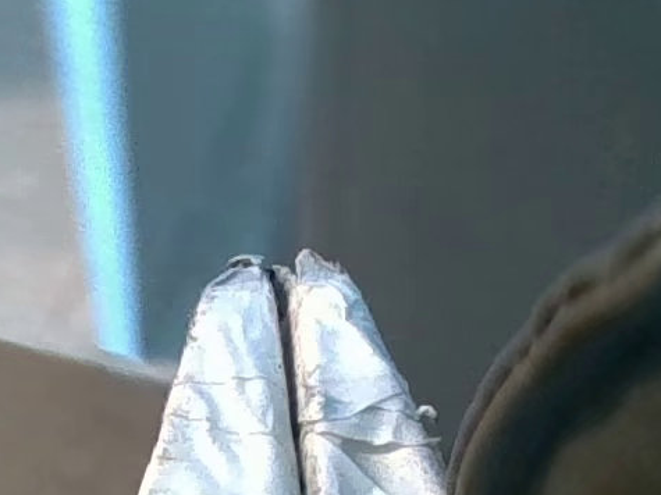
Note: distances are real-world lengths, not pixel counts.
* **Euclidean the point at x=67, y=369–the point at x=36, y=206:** 23.5 cm
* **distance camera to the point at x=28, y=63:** 121.6 cm
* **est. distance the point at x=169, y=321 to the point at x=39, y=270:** 16.9 cm
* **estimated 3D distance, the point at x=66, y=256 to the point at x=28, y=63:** 34.8 cm
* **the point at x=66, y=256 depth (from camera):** 101.1 cm
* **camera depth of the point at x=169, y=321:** 95.7 cm
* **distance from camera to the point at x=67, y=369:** 91.7 cm
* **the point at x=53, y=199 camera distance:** 106.2 cm
